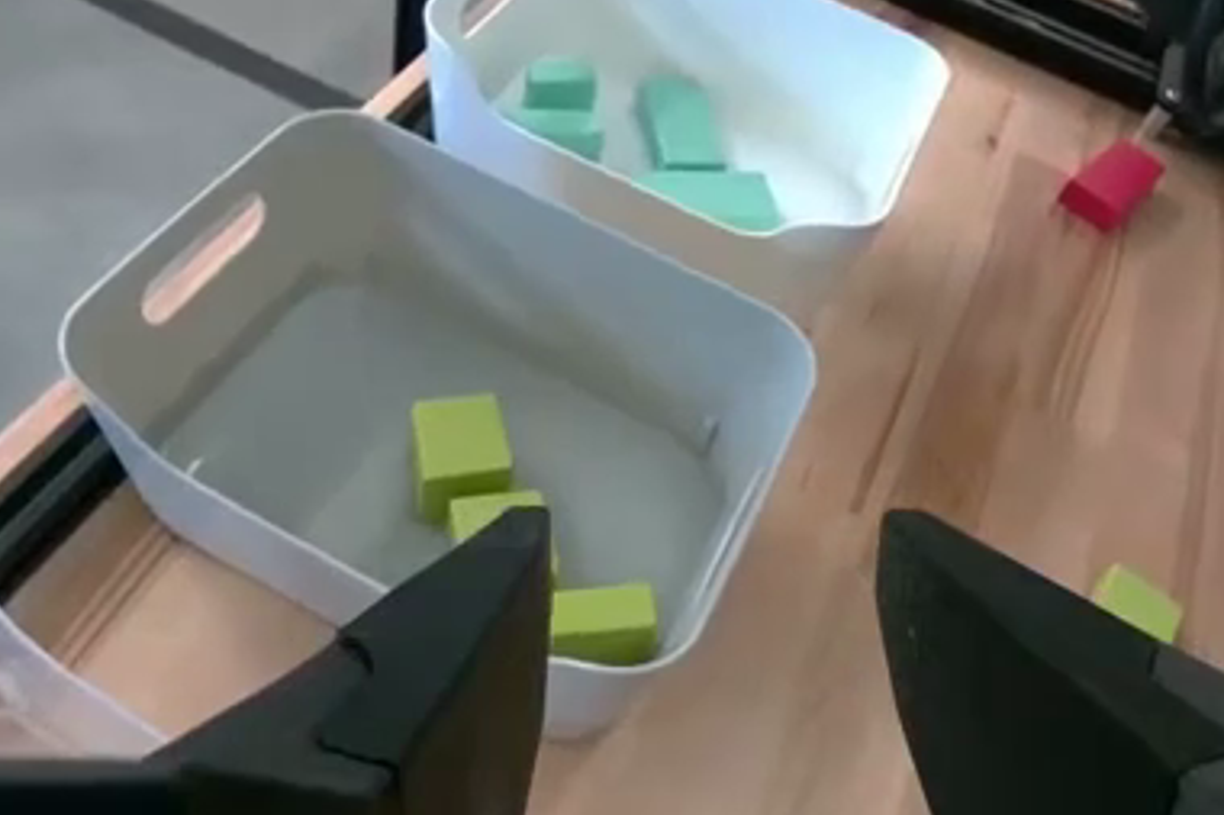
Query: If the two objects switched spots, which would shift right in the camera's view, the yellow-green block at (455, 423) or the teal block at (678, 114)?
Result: The yellow-green block.
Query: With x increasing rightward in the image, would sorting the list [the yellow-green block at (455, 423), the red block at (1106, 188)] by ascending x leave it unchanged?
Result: Yes.
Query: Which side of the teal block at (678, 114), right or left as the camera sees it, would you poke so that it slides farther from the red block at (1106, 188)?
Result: Right.
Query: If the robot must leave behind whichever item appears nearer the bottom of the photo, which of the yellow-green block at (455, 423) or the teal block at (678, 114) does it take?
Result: The teal block.
